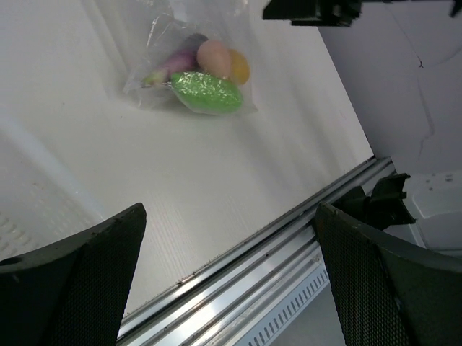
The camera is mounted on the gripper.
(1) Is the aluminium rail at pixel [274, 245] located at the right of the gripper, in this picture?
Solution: yes
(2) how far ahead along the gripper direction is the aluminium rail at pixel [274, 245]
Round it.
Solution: Something like 13 centimeters.
